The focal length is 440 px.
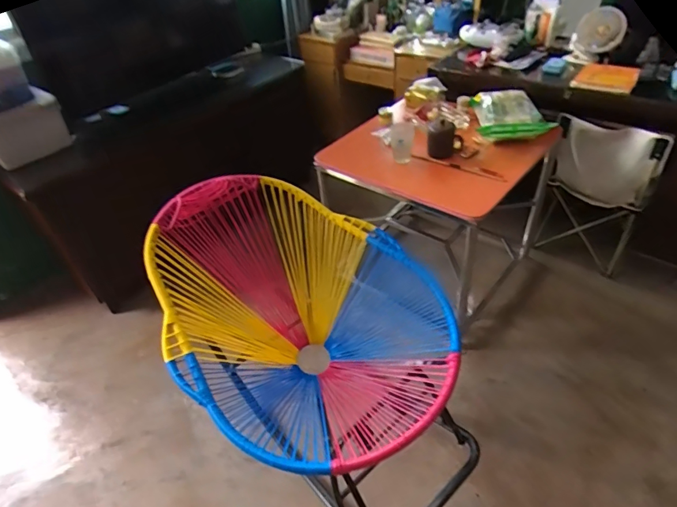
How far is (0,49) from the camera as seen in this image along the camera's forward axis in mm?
1849

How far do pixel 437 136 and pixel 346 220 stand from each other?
0.417 m

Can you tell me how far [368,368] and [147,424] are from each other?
85.6 cm

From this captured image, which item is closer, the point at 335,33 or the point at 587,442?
the point at 587,442

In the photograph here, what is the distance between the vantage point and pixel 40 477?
1.449 metres

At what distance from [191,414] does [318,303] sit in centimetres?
62.0

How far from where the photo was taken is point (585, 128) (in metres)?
1.584

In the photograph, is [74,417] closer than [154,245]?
No

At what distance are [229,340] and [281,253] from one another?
45.0 cm

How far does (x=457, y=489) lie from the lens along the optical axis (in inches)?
49.96

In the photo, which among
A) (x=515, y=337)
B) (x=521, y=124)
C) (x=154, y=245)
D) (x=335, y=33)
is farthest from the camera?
(x=335, y=33)

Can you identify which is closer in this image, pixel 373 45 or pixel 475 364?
pixel 475 364

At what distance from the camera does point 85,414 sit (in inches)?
62.04

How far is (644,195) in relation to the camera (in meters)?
1.604

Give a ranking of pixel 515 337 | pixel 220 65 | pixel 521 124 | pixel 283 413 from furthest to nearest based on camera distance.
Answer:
1. pixel 220 65
2. pixel 515 337
3. pixel 521 124
4. pixel 283 413

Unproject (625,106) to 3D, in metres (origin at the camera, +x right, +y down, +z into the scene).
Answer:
(0.964, -0.493, 1.477)

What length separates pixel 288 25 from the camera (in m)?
2.488

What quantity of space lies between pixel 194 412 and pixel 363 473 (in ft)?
2.293

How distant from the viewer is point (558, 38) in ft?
6.147

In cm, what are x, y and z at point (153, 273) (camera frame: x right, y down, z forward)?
(-52.3, 5.6, 124.1)

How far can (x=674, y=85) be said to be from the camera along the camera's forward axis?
1432 millimetres

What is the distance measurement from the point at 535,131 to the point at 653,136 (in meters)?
0.386

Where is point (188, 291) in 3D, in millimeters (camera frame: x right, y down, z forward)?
(-434, 109, 1269)
